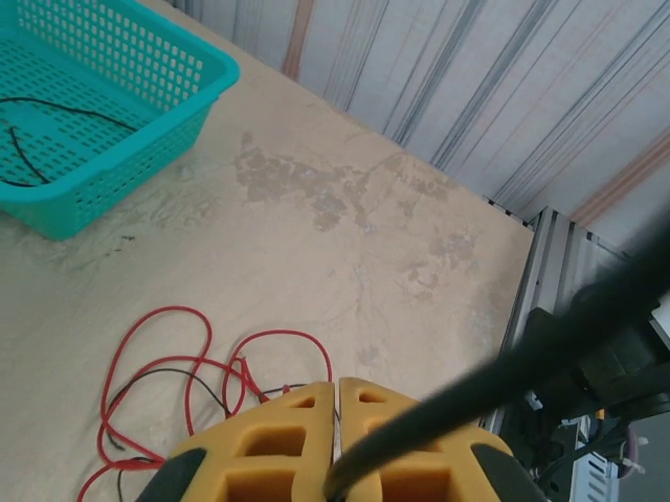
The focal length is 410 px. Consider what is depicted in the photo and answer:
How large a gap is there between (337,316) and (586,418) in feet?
0.93

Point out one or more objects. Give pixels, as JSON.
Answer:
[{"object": "black cable", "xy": [470, 389]}]

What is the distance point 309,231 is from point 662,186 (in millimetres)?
474

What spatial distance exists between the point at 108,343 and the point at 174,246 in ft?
0.36

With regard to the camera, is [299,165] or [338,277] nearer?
[338,277]

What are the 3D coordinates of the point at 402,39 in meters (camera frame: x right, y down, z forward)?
(0.102, -0.299, 0.579)

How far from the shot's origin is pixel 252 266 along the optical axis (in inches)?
16.14

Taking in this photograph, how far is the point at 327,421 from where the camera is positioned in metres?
0.07

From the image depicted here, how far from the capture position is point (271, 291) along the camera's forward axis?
0.40 meters

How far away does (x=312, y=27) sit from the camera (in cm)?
63.2

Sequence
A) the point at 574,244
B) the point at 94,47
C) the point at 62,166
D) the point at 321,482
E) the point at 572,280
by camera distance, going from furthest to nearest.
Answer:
the point at 574,244 → the point at 572,280 → the point at 94,47 → the point at 62,166 → the point at 321,482

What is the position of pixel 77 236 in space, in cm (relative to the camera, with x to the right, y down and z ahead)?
(-23.3, -1.1, 37.2)

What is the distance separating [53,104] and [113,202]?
0.520 feet

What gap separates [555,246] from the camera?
1.879 feet

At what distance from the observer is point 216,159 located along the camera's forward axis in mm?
479

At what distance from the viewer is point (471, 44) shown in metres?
0.54

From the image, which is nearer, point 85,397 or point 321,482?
point 321,482

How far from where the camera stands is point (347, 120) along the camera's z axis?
60.3 centimetres
